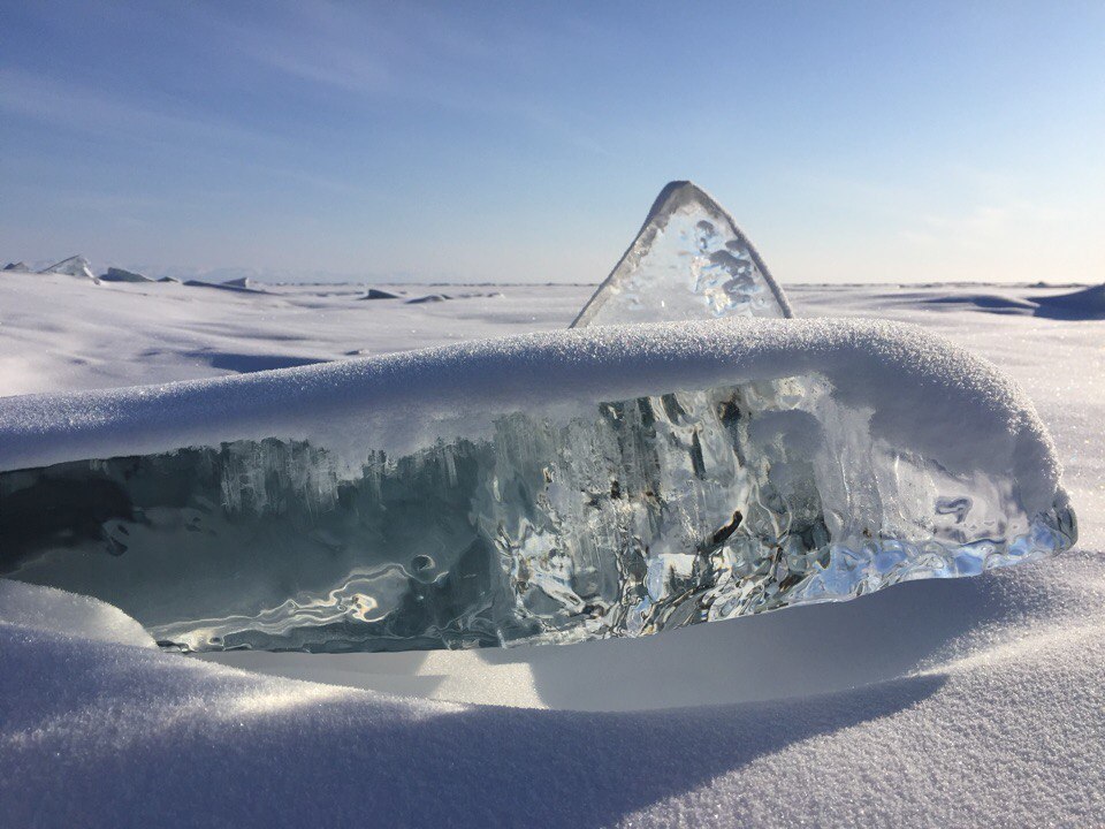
- extra camera distance the upright ice fragment at pixel 687,267 compared to pixel 805,430: 20 in
- pixel 324,544 distance from lens: 36 in
- depth to pixel 190,593: 36 in
- Distance (pixel 324,544, the upright ice fragment at pixel 687,267): 30 in
- range to pixel 601,558: 36 in
